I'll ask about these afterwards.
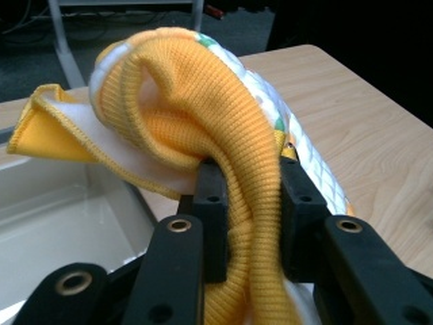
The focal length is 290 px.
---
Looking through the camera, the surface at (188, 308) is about 1.9 in away.
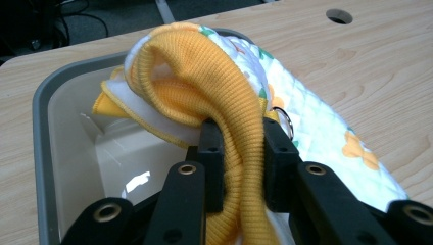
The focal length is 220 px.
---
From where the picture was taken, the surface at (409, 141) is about 10.7 in away.
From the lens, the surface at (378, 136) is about 10.7 in away.
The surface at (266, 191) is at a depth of 3.2 in.
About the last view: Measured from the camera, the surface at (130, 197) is 8.4 in away.
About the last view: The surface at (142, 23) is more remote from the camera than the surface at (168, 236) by 53.0 in.
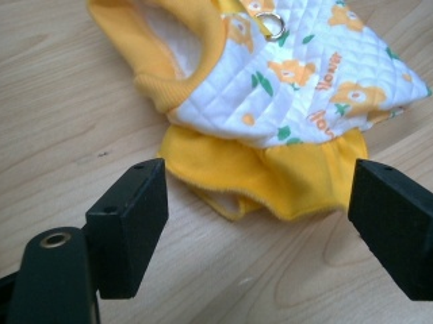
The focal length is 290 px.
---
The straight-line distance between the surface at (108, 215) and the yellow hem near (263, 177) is 3.3 in.
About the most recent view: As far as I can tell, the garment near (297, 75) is 6.9 in from the camera.
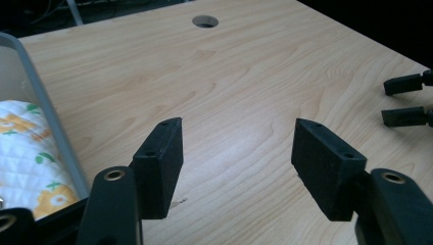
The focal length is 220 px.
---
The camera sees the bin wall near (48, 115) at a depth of 5.5 in.
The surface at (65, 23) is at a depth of 59.2 in.
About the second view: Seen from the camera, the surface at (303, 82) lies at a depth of 12.5 in.
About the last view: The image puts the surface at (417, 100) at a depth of 12.7 in.
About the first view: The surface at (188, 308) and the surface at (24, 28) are 79.1 in apart.
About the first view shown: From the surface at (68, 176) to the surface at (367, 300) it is 11.5 in.
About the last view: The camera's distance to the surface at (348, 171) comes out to 2.7 in.
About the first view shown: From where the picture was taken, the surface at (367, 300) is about 2.0 in away.
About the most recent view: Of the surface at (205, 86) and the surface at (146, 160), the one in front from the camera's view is the surface at (146, 160).
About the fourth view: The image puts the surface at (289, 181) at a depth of 8.8 in.
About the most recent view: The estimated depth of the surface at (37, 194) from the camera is 6.2 in.
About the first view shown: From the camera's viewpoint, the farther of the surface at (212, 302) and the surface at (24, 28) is the surface at (24, 28).
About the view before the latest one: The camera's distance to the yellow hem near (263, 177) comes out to 5.3 in.
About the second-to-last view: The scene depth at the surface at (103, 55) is 7.9 in.
